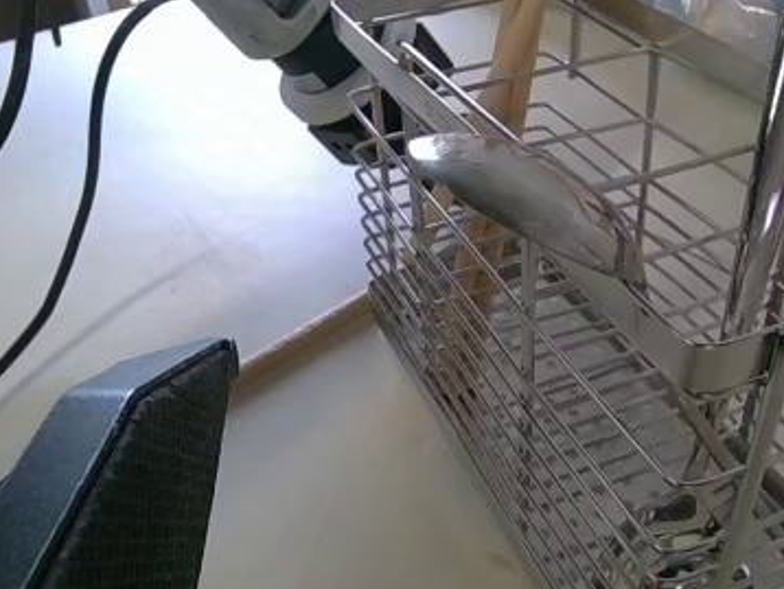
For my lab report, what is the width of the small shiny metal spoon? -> Approx. 1.5 cm.
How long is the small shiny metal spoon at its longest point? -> Approx. 4.8 cm.
